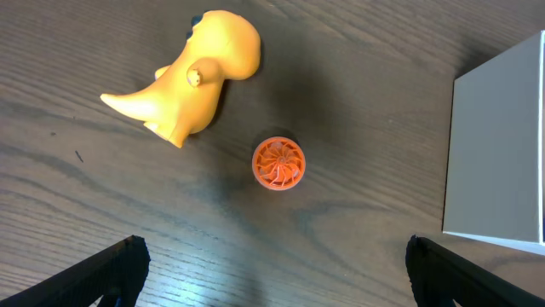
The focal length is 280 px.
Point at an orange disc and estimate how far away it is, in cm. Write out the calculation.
Location: (278, 163)
Opposite edges: (274, 190), (283, 138)
Span in the image = √((283 - 274)² + (190 - 138)²) = 53 px
Real span ≈ 5.1 cm
Distance = focal length · real span / span in the image = 280 · 5.1 / 53 = 26.9 cm
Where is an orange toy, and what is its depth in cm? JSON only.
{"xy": [174, 105], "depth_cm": 22.6}
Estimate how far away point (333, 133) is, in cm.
30.4
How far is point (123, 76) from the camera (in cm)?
28.3
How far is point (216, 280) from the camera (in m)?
0.261
